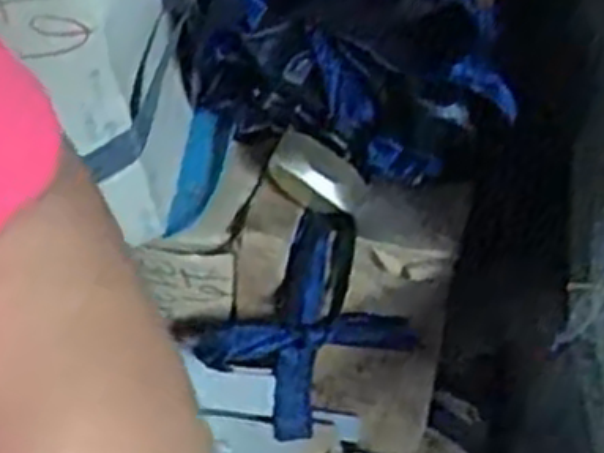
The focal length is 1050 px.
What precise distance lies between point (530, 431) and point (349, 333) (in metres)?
0.153

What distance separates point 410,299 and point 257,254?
8.0 centimetres

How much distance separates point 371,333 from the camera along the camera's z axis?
0.544 meters

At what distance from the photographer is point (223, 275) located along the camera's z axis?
1.791 ft

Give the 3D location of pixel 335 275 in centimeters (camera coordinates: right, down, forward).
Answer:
(1.6, 2.5, 54.0)

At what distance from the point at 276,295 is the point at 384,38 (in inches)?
5.53

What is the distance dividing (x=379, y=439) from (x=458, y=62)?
220mm

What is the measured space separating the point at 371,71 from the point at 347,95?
0.020m

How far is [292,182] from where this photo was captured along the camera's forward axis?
548 mm

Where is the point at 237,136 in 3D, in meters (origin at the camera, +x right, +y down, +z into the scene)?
(-0.037, -0.050, 0.587)

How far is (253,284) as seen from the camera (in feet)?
1.810

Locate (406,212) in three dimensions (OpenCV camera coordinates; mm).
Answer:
(52, -7, 559)

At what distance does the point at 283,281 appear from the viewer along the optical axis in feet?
1.810

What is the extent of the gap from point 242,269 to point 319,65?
0.110m

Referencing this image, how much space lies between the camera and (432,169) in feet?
1.903

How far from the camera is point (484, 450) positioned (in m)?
0.656

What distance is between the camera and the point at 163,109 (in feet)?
1.877

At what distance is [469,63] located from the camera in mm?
525
